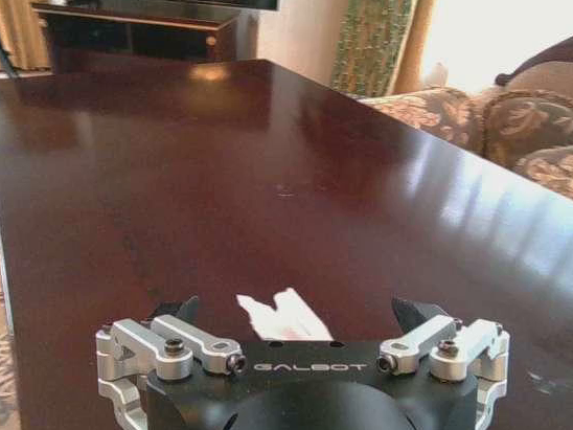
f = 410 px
Q: How far off is the spot at (542, 175) from the spot at (392, 46) in meters?
A: 1.1 metres
Q: What depth does the camera see the spot at (440, 12) at in meters?
A: 2.4 metres
Q: How far back from the lens is the spot at (542, 175) in meters?
A: 1.1 metres
